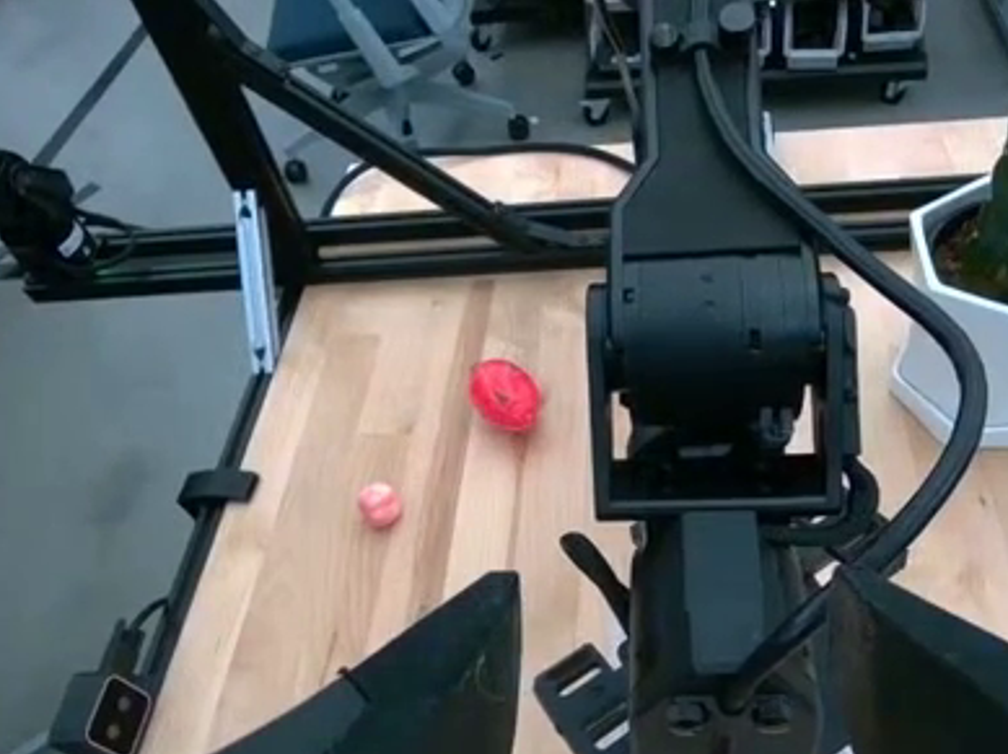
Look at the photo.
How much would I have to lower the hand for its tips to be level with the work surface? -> About 0.402m.
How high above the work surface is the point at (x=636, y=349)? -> About 0.323m.
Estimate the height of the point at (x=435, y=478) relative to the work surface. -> About 0.000m.
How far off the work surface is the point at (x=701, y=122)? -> About 0.346m.
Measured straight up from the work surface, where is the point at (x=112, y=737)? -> About 0.032m.
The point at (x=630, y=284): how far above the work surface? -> About 0.332m.
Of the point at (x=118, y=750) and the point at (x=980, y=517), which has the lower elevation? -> The point at (x=980, y=517).
